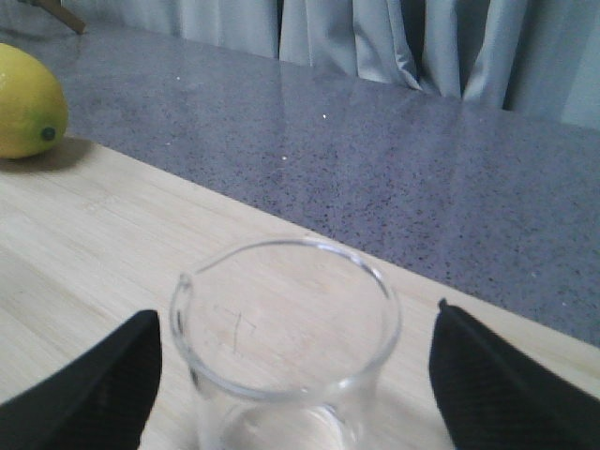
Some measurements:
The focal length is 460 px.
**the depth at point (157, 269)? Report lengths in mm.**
around 201 mm

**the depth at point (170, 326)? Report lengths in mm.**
around 169 mm

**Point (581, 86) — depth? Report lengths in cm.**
around 43.4 cm

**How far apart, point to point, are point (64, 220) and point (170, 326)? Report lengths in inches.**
around 3.9 in

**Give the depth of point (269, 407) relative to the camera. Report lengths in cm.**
around 14.4 cm

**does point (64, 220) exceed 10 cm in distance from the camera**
yes

